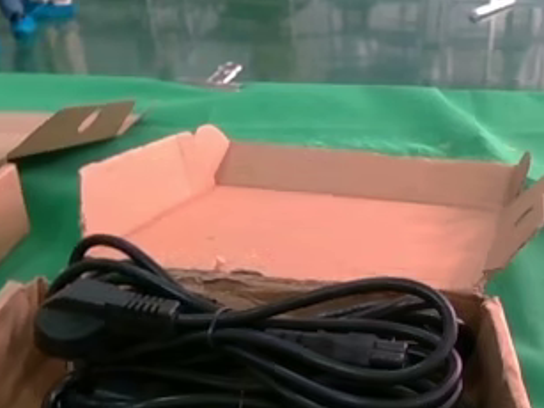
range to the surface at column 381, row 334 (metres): 0.3
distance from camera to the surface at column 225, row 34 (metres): 3.8
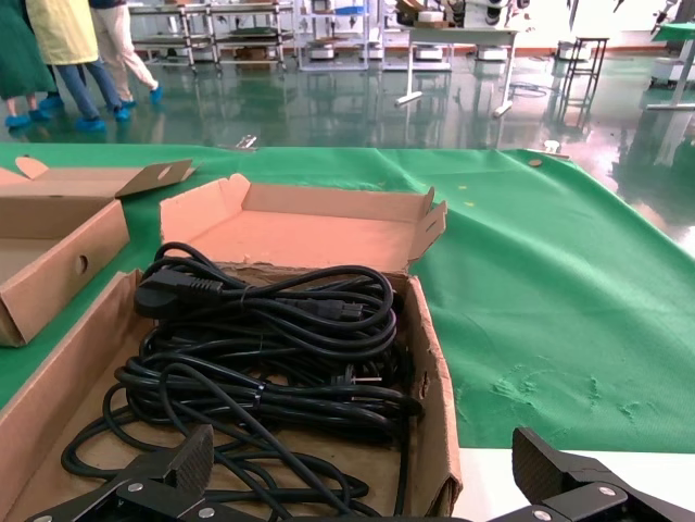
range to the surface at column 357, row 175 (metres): 0.6
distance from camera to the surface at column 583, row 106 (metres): 3.7
